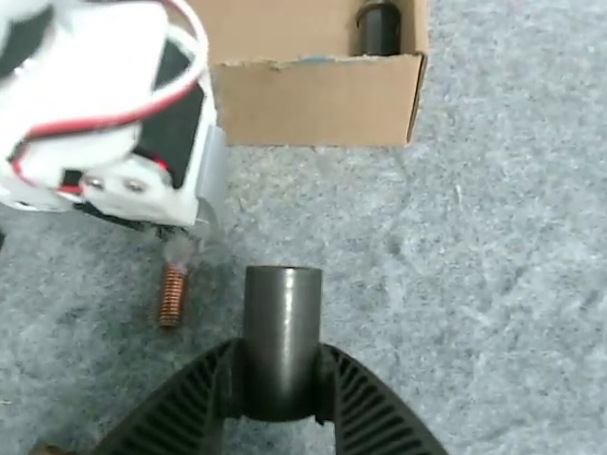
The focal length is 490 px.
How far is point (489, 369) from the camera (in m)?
0.174
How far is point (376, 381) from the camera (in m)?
0.108
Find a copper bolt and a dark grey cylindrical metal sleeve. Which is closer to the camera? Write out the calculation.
Copper bolt: at (175, 278), depth ≈ 19.3 cm
Dark grey cylindrical metal sleeve: at (282, 295), depth ≈ 10.6 cm
Comparison: 10.6 < 19.3
Answer: dark grey cylindrical metal sleeve
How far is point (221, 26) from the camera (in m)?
0.261
